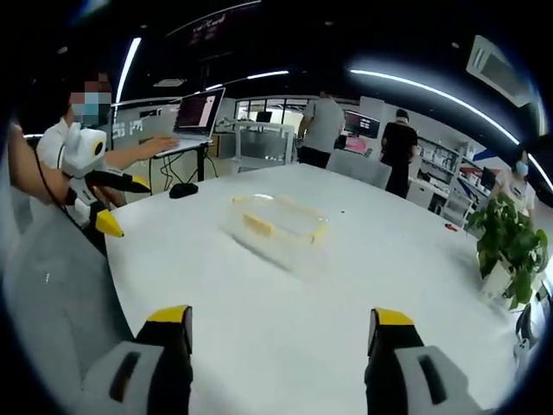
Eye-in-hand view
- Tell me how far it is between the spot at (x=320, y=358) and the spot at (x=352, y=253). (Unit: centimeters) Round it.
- The distance is about 23 cm.
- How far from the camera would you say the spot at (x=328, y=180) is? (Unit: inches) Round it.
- The camera is 33 in from the spot at (x=328, y=180).
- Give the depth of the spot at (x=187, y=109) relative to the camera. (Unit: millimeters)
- The spot at (x=187, y=109) sits about 703 mm away.
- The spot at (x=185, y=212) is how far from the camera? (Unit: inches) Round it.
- It's roughly 17 in from the lens.
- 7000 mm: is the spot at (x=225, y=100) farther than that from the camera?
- no
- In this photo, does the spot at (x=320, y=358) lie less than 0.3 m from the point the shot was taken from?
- yes
